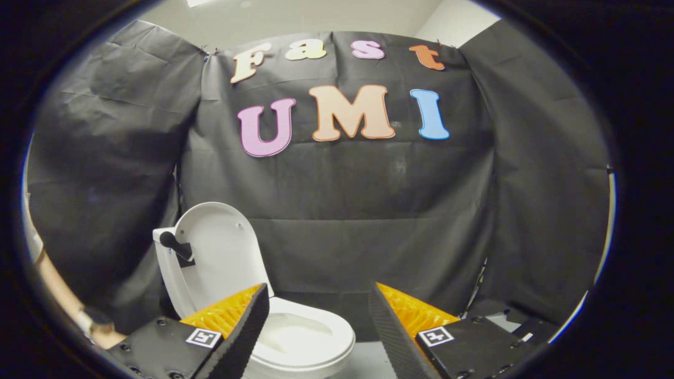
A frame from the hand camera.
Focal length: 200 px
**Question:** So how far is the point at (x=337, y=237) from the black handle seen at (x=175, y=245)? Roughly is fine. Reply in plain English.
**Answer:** Going straight from the point at (x=337, y=237) to the black handle seen at (x=175, y=245) covers 57 cm.

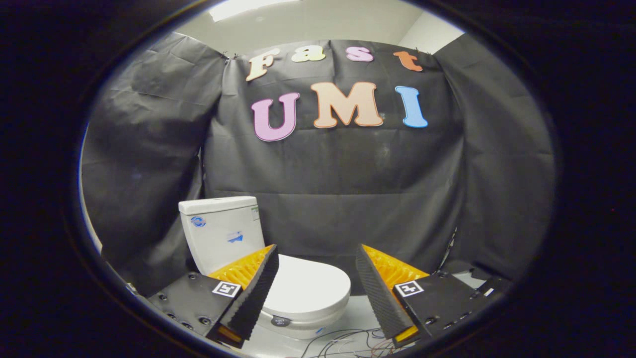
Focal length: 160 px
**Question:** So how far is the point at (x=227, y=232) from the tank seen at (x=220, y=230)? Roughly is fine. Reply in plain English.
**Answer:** Going straight from the point at (x=227, y=232) to the tank seen at (x=220, y=230) covers 3 cm.

